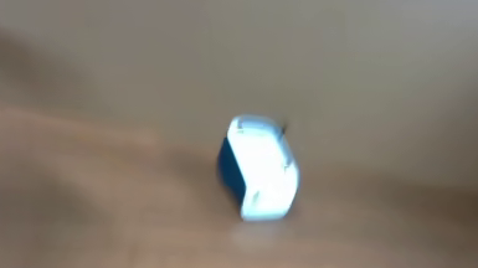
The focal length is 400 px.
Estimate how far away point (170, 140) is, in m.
0.667
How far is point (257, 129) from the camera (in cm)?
60.8
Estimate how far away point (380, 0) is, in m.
0.638
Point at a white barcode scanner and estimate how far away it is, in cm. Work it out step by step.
Pixel: (258, 169)
Opposite edges: (237, 116), (276, 218)
Apparent span = √((276 - 237)² + (218 - 116)²) = 109 px
Real span ≈ 16.1 cm
Distance = focal length × real span / apparent span = 400 × 16.1 / 109 = 59.1 cm
